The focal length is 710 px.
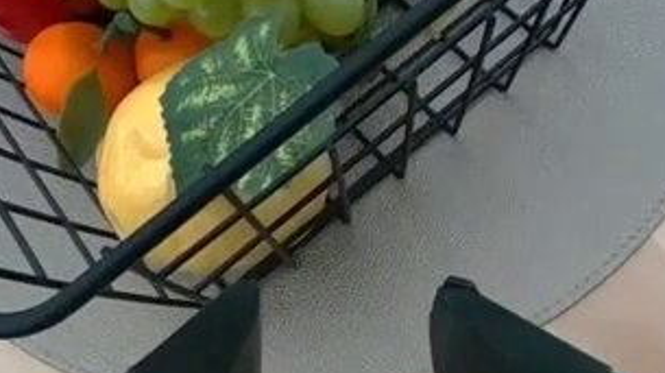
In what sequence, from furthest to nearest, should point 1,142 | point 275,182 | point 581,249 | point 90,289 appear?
1. point 1,142
2. point 581,249
3. point 275,182
4. point 90,289

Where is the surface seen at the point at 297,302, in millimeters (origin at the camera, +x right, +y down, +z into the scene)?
(-13, 41, 251)

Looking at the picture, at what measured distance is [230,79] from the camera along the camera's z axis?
184 mm

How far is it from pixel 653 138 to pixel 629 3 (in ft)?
0.181

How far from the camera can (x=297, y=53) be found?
0.586 feet

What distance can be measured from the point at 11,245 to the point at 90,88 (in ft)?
0.262

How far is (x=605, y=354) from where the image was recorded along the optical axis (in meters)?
0.229

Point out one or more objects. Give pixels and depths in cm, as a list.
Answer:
- basket (227,79): 18.4 cm

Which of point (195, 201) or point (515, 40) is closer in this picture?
point (195, 201)

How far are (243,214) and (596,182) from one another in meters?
0.137

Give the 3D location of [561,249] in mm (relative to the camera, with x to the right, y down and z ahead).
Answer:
(76, 21, 241)

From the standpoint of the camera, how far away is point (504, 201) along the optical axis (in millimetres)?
250

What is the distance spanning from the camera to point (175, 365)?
0.072 metres

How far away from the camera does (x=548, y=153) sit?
0.254m

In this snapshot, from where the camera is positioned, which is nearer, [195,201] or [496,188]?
[195,201]

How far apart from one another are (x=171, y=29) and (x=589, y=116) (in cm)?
15.4

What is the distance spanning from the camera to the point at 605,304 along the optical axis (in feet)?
0.767

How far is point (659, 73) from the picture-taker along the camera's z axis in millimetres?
257
